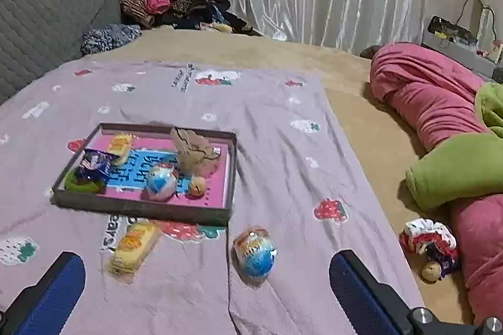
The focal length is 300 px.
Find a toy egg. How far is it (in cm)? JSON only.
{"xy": [162, 177], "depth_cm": 46.1}
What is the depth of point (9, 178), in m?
0.493
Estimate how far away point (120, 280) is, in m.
0.349
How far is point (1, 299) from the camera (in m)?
0.291
